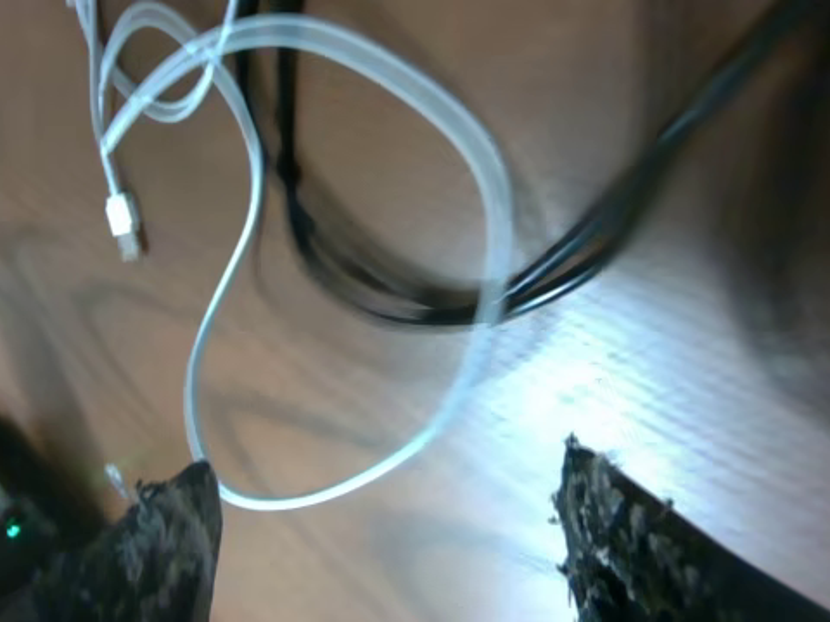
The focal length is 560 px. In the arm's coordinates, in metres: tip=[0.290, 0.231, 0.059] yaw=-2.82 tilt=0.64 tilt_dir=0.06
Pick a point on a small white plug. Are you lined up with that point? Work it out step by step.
Small white plug: pixel (125, 222)
Where the gripper would land if it went straight down: (533, 381)
Offset right in the image: about -0.185 m
Offset up in the image: about 0.029 m
Image right, in the arm's axes = (cos(yaw), sin(yaw)) = (cos(-2.82), sin(-2.82)) = (-0.949, -0.316)
Image up, in the arm's axes = (-sin(yaw), cos(yaw)) = (0.316, -0.949)
Move = offset right * image right + offset up * image up = -0.185 * (-0.949, -0.316) + 0.029 * (0.316, -0.949) = (0.185, 0.031) m
Target = tip + move = (0.290, 0.231) + (0.185, 0.031) = (0.475, 0.262) m
Length of the move = sqrt(0.185^2 + 0.031^2) = 0.188 m
Lined up (within 0.02 m)? 0.188 >= 0.02, so no
